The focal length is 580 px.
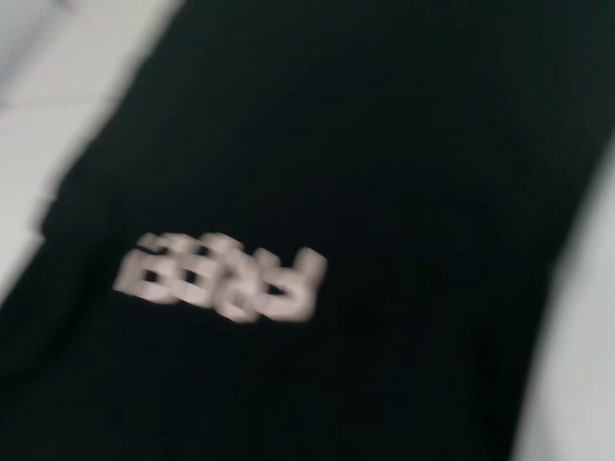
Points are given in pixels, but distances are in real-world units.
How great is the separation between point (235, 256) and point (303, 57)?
19.3cm

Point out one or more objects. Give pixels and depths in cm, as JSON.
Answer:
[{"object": "shirt", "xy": [385, 144], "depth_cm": 39.4}]

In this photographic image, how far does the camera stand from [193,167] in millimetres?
491

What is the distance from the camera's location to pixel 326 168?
1.346 feet

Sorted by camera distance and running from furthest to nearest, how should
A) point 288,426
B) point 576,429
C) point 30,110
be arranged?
point 30,110
point 288,426
point 576,429

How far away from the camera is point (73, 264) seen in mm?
500

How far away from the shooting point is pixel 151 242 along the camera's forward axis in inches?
18.32

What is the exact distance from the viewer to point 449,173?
35.5cm

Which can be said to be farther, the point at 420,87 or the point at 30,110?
the point at 30,110

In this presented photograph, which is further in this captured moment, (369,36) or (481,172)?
(369,36)

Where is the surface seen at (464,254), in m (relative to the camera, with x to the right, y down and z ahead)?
(0.083, 0.013, 0.321)

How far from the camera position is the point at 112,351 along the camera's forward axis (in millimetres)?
423

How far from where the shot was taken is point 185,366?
1.255 feet

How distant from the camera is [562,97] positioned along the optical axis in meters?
0.34

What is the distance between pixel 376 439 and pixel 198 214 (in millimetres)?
233

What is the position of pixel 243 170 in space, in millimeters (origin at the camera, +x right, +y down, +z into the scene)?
(-55, -49, 456)

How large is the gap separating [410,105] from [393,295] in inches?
5.68

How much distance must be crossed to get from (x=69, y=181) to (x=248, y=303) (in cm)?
29.1
